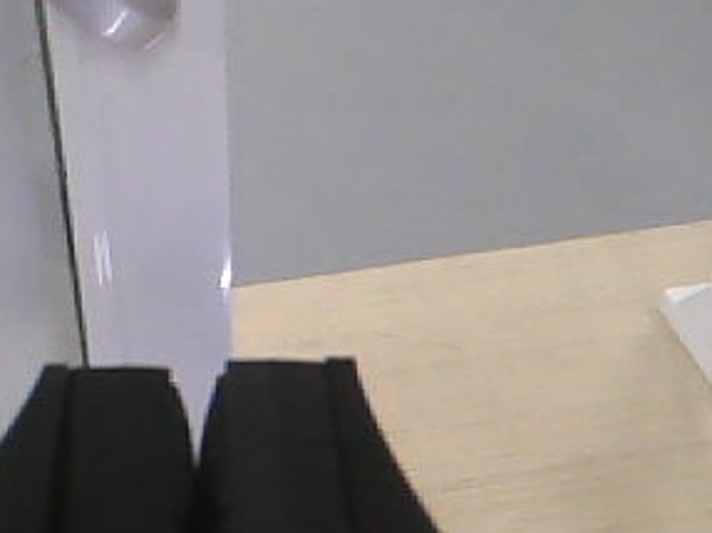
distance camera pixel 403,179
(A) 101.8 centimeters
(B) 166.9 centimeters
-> B
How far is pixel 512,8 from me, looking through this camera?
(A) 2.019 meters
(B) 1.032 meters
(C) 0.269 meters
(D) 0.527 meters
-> A
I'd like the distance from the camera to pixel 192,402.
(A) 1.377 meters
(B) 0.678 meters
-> B
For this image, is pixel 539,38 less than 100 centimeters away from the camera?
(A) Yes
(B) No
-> B
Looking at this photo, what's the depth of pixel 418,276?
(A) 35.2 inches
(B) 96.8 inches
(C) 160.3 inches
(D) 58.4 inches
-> D
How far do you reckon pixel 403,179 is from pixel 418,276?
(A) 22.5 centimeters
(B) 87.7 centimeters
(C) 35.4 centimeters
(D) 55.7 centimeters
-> A
